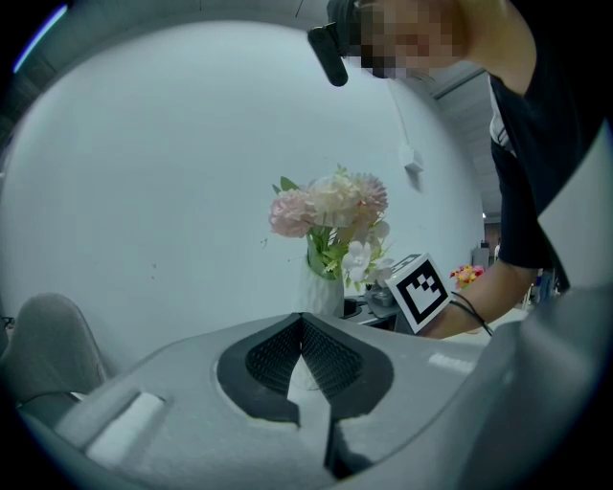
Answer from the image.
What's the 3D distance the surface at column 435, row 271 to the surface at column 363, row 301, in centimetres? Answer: Roughly 9.6 centimetres
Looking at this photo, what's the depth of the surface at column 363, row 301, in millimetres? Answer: Roughly 178 millimetres
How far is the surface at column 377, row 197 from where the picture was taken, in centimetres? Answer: Roughly 12.8 centimetres
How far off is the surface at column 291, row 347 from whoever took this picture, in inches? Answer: Roughly 3.5 inches
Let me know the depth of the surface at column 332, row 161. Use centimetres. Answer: Roughly 35.3 centimetres
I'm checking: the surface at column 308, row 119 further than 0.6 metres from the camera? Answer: No
